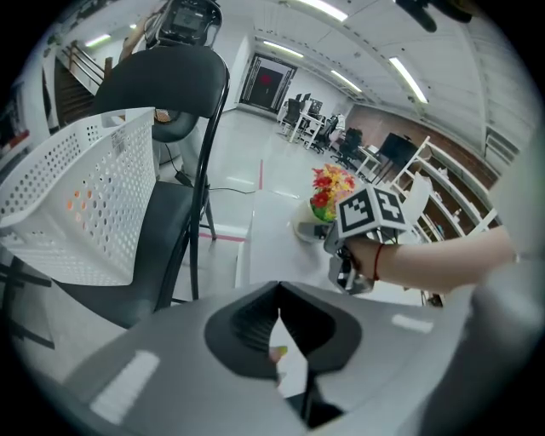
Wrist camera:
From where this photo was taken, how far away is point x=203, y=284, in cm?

Seen from the camera, point x=203, y=284 lies at a depth of 51.9 centimeters.

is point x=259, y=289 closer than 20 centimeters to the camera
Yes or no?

Yes

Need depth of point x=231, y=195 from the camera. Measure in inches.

The distance from the camera to point x=231, y=195 is 38.6 inches.

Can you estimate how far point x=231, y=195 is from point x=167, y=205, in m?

Point x=167, y=205 and point x=231, y=195 are 0.724 meters apart.

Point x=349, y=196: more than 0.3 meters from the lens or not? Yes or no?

No

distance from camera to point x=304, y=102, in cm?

From the viewpoint of this photo, point x=304, y=102 is 232.5 centimeters away.

